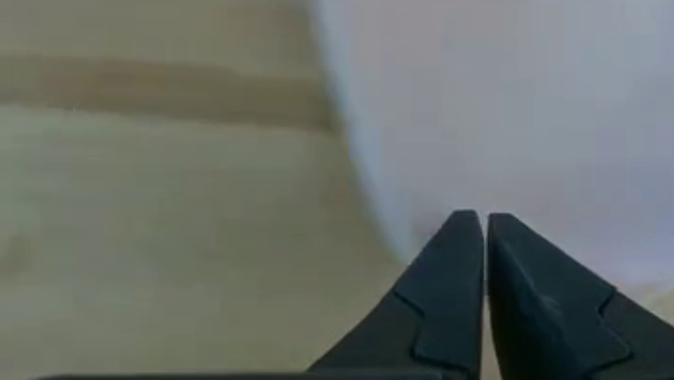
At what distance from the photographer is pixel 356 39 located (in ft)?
0.439

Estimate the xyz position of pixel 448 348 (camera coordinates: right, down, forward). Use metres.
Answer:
(0.011, 0.016, 0.062)

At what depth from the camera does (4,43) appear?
5.68 inches

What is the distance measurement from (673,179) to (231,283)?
10.3cm

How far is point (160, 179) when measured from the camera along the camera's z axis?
0.146 m

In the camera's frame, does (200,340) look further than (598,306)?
Yes

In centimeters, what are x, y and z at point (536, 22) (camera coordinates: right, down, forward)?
(4.4, -3.7, 13.0)

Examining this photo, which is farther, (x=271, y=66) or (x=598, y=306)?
(x=271, y=66)

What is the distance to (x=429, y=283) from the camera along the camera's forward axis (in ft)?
0.250

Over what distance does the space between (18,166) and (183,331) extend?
51 millimetres

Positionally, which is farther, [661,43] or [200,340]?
[200,340]

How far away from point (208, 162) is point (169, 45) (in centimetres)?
2.7

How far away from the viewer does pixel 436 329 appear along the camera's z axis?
0.215ft

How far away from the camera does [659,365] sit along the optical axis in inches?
2.21

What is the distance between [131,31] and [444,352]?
11.0cm

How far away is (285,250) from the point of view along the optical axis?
14.6cm

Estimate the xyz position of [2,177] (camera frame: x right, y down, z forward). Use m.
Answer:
(-0.071, -0.003, 0.148)

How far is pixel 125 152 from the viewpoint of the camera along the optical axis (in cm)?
14.6

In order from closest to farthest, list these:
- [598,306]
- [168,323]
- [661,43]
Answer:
1. [598,306]
2. [661,43]
3. [168,323]

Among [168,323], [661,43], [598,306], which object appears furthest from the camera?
[168,323]

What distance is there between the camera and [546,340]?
7.1 centimetres

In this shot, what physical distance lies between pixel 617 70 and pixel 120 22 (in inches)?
4.33
